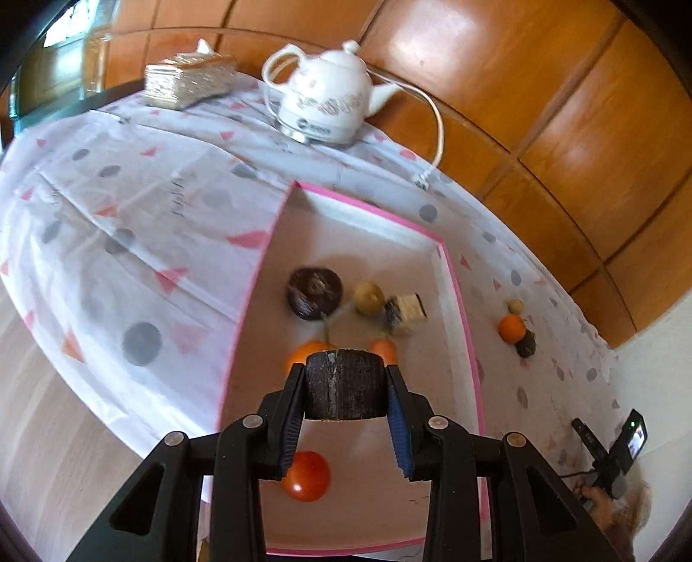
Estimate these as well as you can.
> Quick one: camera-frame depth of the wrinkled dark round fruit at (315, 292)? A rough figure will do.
Approximately 19 cm
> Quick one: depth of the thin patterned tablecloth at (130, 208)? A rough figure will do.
Approximately 18 cm
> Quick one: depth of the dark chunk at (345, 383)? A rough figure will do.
Approximately 9 cm
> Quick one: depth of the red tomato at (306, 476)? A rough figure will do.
Approximately 12 cm
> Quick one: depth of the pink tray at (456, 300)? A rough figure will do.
Approximately 25 cm
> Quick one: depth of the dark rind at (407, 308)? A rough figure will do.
Approximately 21 cm
